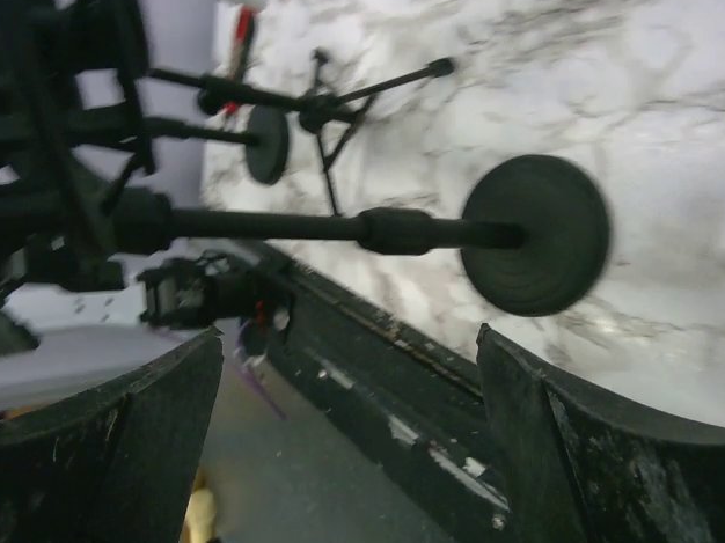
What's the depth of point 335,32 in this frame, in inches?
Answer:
18.8 in.
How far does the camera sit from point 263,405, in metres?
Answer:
0.637 m.
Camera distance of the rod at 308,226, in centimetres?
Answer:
19.5 cm.
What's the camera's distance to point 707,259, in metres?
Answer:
0.234 m.
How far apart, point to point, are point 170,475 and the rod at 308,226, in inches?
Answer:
4.6 in.
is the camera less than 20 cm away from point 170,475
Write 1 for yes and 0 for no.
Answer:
1
